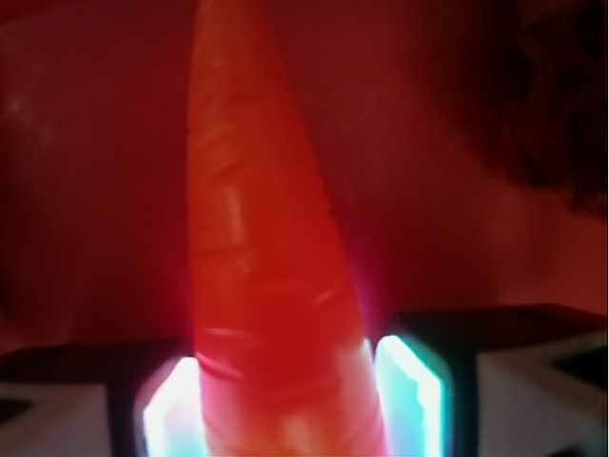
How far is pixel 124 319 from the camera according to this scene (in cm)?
6.3
